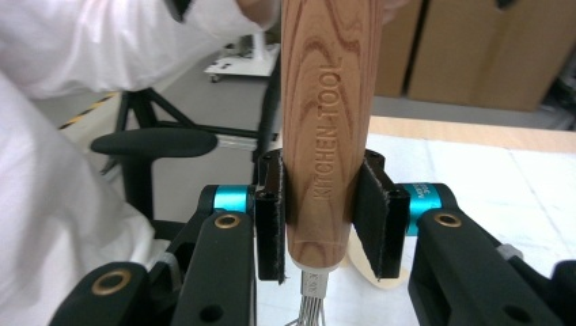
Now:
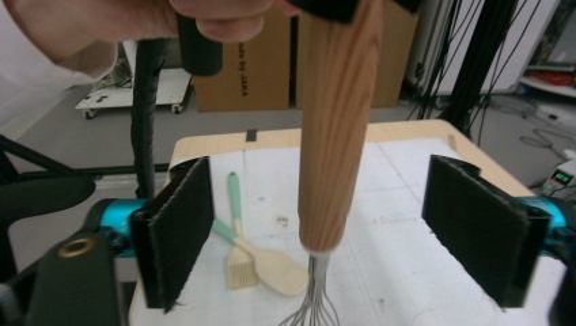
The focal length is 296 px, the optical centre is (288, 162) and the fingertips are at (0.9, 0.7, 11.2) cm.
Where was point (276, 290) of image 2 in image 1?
[366, 278]
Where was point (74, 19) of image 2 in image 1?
out of view
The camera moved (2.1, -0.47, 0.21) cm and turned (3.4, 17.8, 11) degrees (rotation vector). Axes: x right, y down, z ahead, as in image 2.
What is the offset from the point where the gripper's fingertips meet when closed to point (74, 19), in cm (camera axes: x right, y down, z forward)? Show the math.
Same point in image 1: out of view, so can't triangulate
Estimated depth ≈ 15.9 cm
Right of the camera ≈ -11.7 cm
Down from the camera ≈ -7.8 cm
Offset = (right, down, depth) - fingertips = (-11.7, -7.8, 15.9) - (0.9, 0.7, 11.2) = (-12.6, -8.5, 4.7) cm
Between the fingers? no
